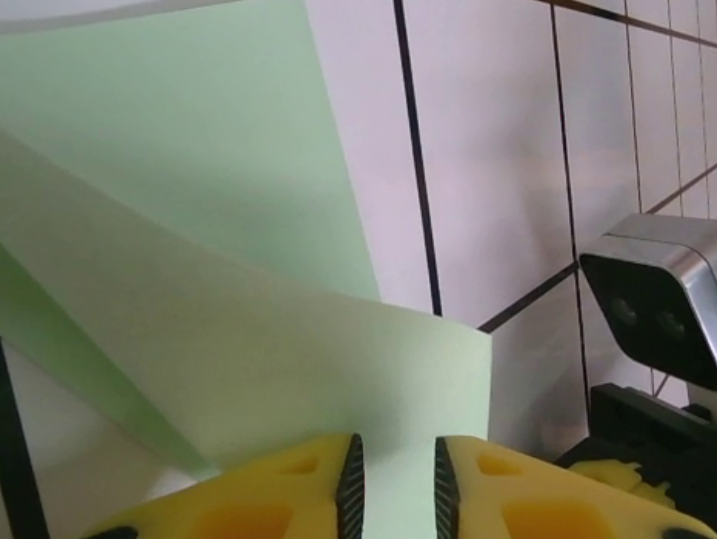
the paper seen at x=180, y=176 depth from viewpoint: 10 centimetres
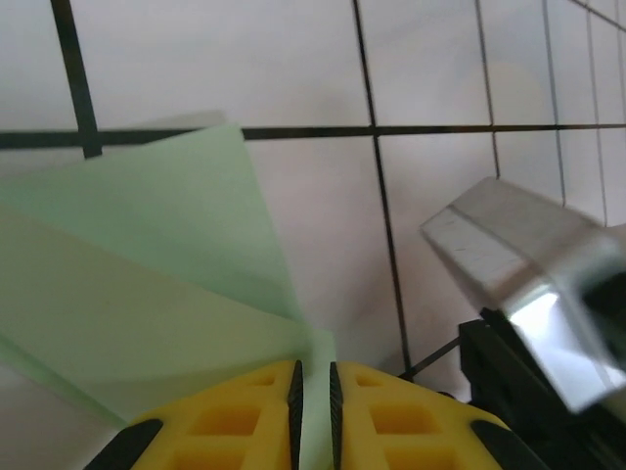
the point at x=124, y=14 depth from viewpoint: 9 centimetres
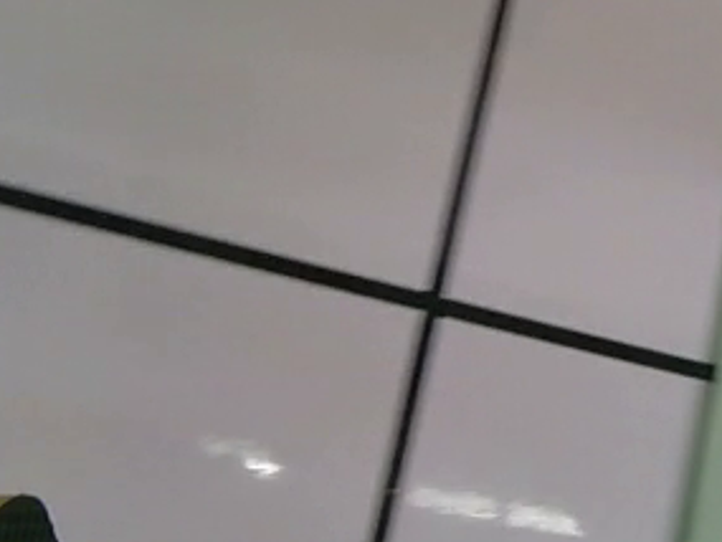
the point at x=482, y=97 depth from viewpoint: 21 centimetres
